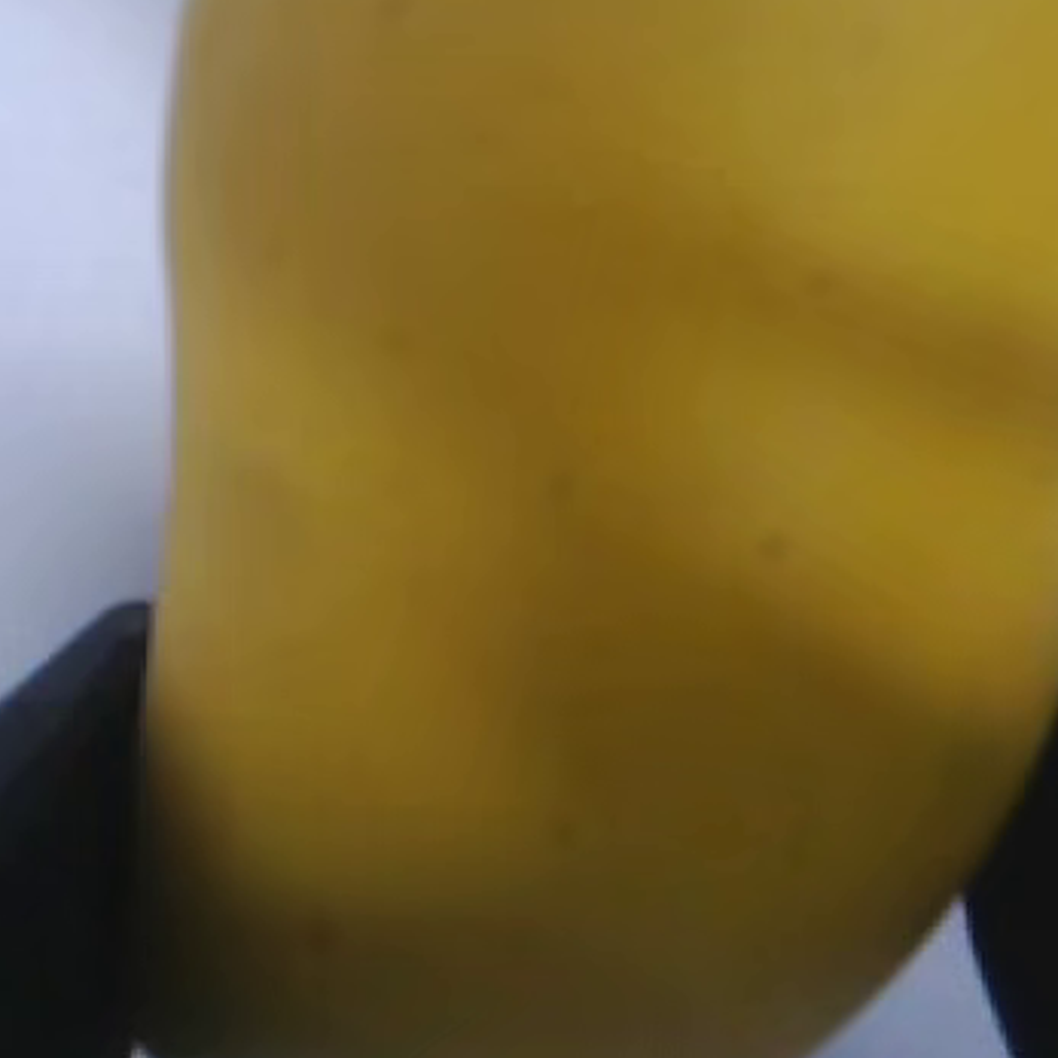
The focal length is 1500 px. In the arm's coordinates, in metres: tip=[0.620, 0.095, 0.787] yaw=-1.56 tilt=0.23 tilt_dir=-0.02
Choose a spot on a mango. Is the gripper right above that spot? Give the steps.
Mango: at (708, 22)
Spot straight below the gripper: (563, 708)
Gap right in the picture ≈ 0.006 m
Gap up in the picture ≈ 0.052 m
Picture right, in the arm's axes = (cos(yaw), sin(yaw)) = (cos(-1.56), sin(-1.56)) = (0.011, -1.000)
Picture up, in the arm's axes = (-sin(yaw), cos(yaw)) = (1.000, 0.011)
Move = gap right × picture right + gap up × picture up = 0.006 × (0.011, -1.000) + 0.052 × (1.000, 0.011) = (0.052, -0.005) m
Goal = tip + move = (0.620, 0.095) + (0.052, -0.005) = (0.672, 0.090) m
Length of the move = √(0.052² + (-0.005)²) = 0.052 m
Lined up (within 0.02 m)? 0.052 ≥ 0.02, so no
